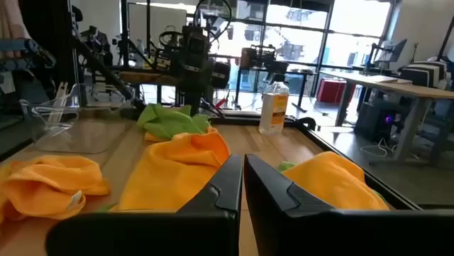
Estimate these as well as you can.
Input: Is the orange towel at x=51, y=180's pixel x-coordinate less than half the image width?
A) yes
B) no
Output: A
Input: The orange towel at x=51, y=180 should sit in the middle of the final image. Trimming is not allowed, only adding canvas: which side, left or right?
A) left
B) right
Output: A
